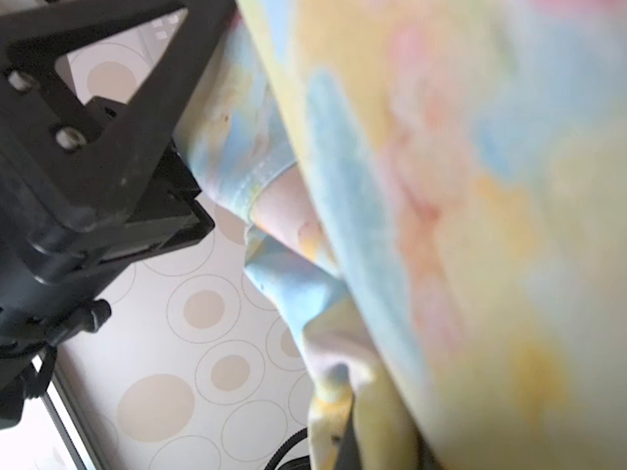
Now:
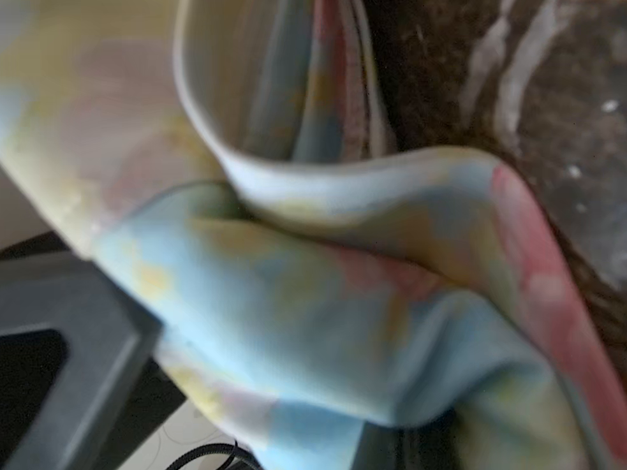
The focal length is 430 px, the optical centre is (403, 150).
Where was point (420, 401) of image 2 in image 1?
moved
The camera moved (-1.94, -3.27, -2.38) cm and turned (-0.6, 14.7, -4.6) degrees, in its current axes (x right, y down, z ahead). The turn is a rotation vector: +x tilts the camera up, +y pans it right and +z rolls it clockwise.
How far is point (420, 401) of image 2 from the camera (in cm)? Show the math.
In image 1: it moved, so can't triangulate
Estimated depth ≈ 7.1 cm
